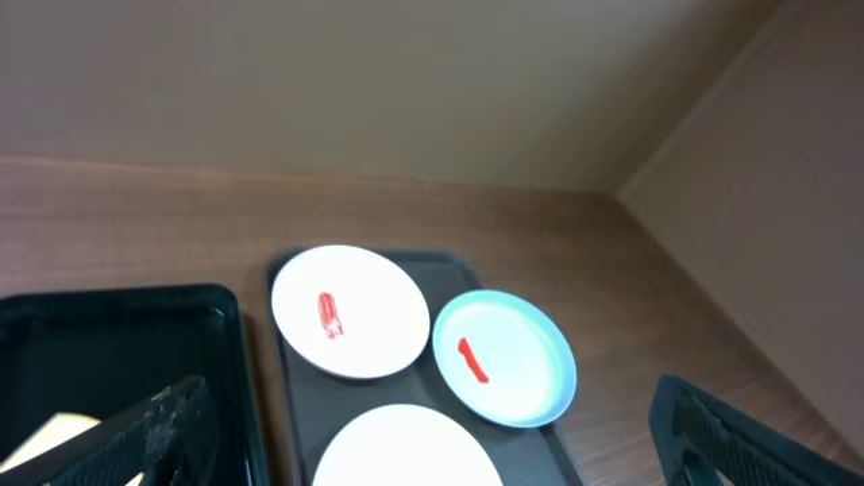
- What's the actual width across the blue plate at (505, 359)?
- The blue plate at (505, 359): about 19 centimetres.
